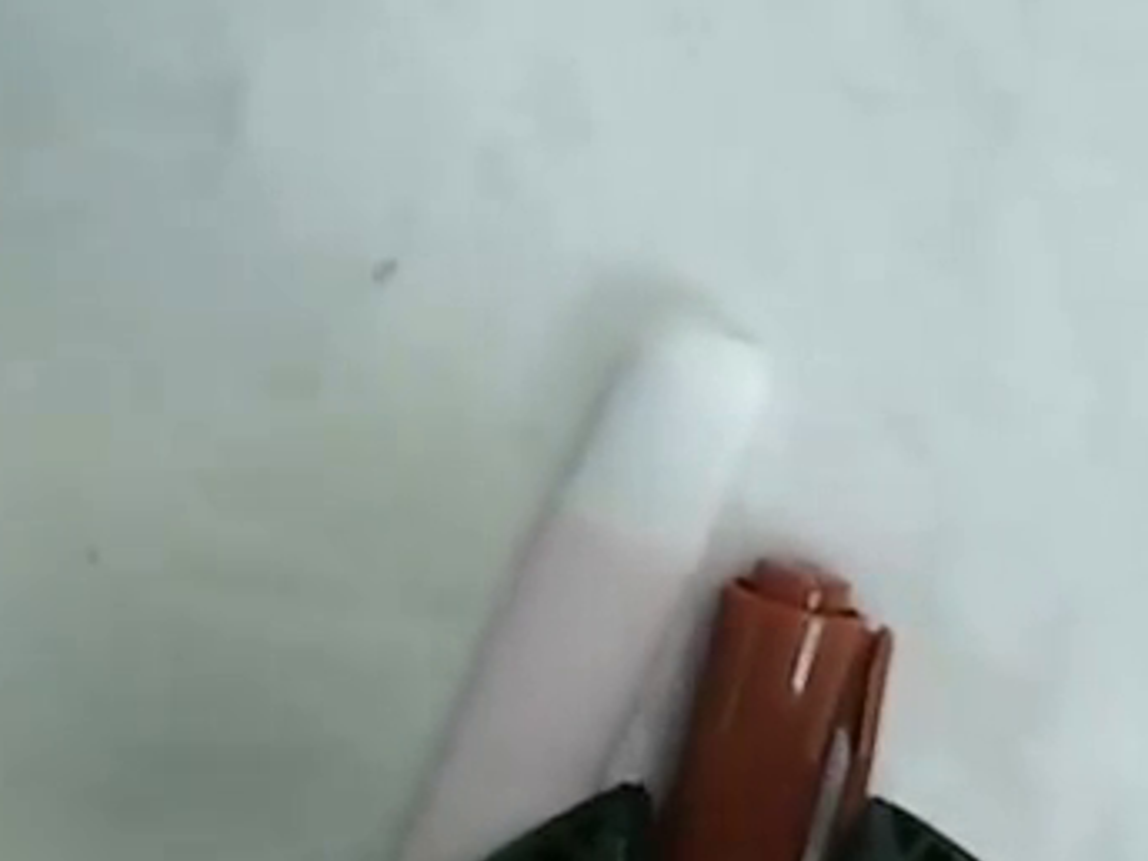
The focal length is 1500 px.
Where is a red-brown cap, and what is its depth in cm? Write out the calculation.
Pixel: (772, 712)
Endpoints: (666, 800), (824, 843)
Size in pixels = √((824 − 666)² + (843 − 800)²) = 164 px
Actual size ≈ 1.4 cm
Distance from the camera = focal length × actual size / size in pixels = 1500 × 1.4 / 164 = 12.8 cm
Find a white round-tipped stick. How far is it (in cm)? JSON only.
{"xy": [632, 495], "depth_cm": 12.2}
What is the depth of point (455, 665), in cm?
13.0
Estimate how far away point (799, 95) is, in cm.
10.9
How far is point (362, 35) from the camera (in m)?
0.110
